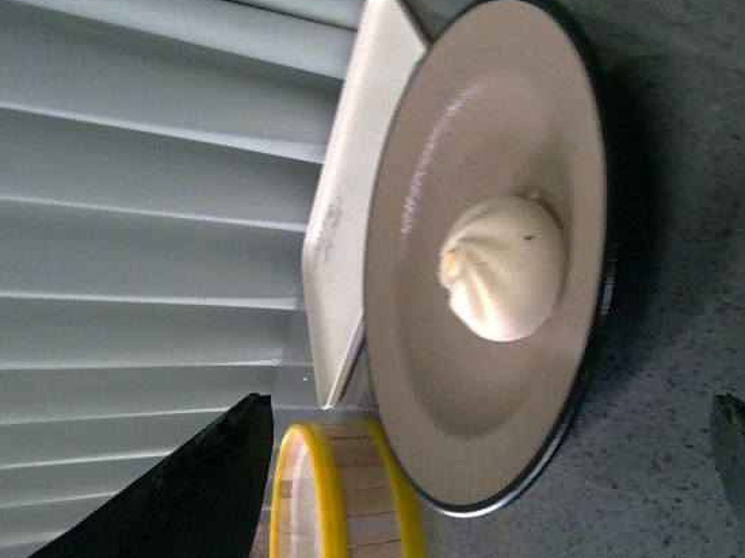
Straight-line distance, gripper fingertips to the tan plate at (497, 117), in meters?
Answer:
0.181
